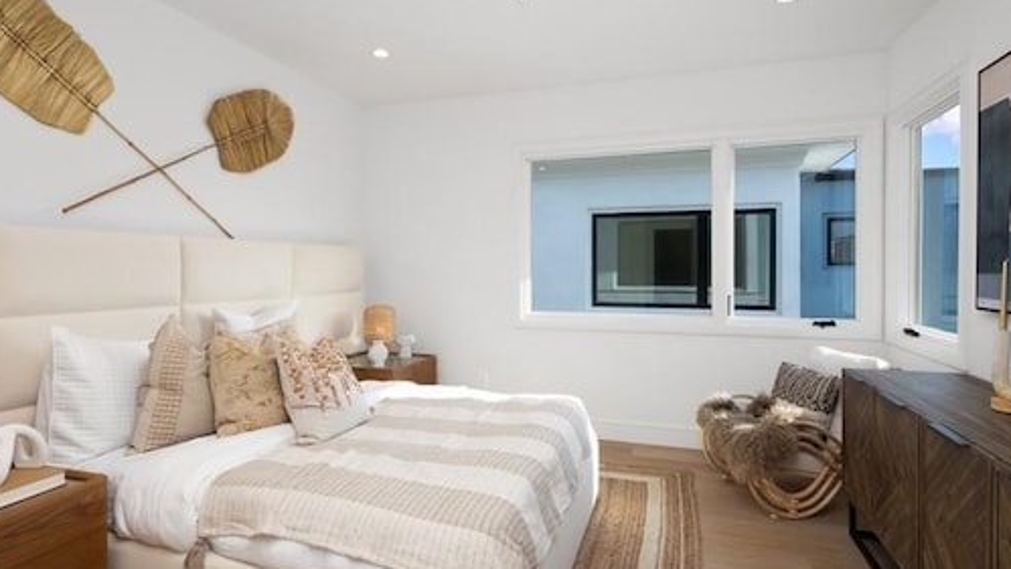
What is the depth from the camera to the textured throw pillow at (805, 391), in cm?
304.5
